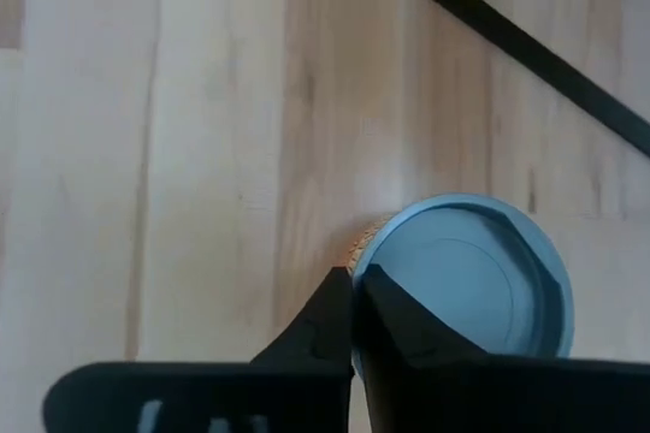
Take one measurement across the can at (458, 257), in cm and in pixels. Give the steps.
True size ~ 6.2 cm
Endpoints: (388, 222), (573, 315)
Size in the image = sqrt((573 - 388)**2 + (315 - 222)**2) = 207 px
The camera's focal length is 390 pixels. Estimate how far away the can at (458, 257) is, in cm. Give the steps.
Depth = focal length * true size / size in the image = 390 * 6.2 / 207 = 11.7 cm
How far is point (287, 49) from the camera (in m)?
0.139
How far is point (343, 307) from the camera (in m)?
0.079
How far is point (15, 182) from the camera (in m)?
0.132
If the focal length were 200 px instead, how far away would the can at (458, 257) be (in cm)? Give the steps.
Depth = focal length * true size / size in the image = 200 * 6.2 / 207 = 6.0 cm
